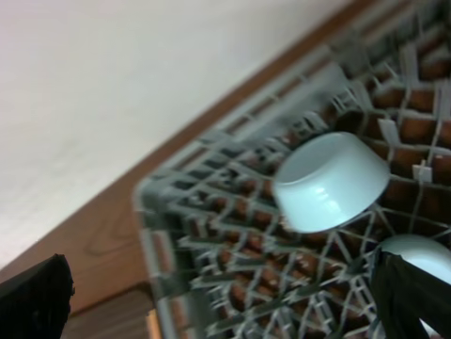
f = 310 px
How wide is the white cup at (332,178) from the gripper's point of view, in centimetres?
10 centimetres

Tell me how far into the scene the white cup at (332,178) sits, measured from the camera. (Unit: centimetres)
27 centimetres

